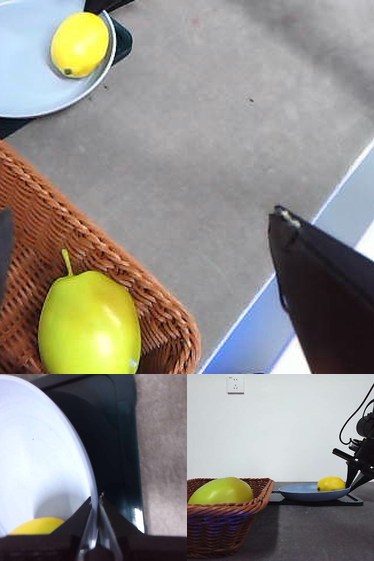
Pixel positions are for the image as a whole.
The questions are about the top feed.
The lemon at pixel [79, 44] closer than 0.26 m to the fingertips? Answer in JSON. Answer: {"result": false}
